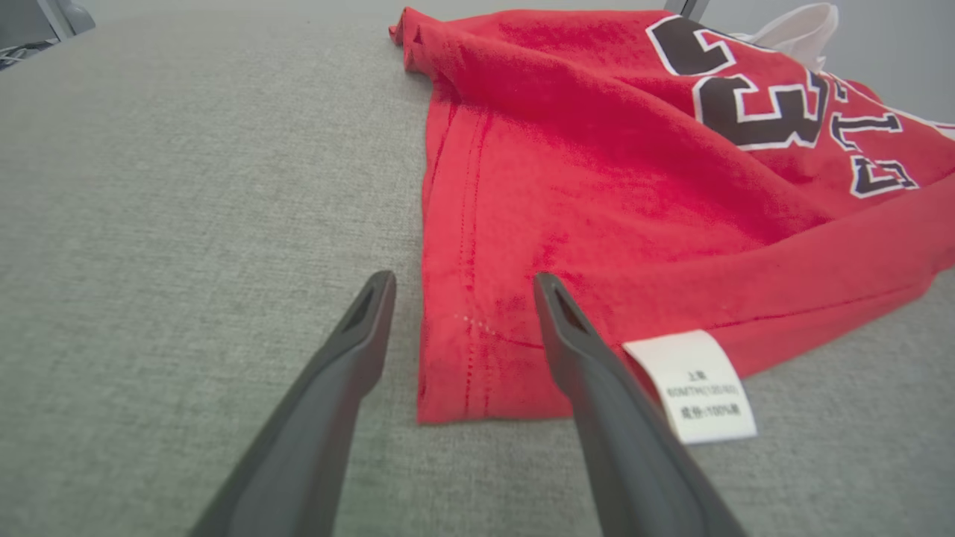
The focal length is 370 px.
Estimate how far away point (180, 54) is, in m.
0.23
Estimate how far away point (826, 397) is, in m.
0.11
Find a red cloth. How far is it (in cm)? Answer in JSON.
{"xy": [814, 239], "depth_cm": 13.5}
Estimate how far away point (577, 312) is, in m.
0.09
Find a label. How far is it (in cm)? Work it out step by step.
Location: (684, 360)
Edge pixels: (666, 336), (727, 439)
Apparent size = √((727 - 666)² + (439 - 336)²) = 120 px
Real size ≈ 3.2 cm
Depth = focal length · real size / apparent size = 370 · 3.2 / 120 = 9.9 cm
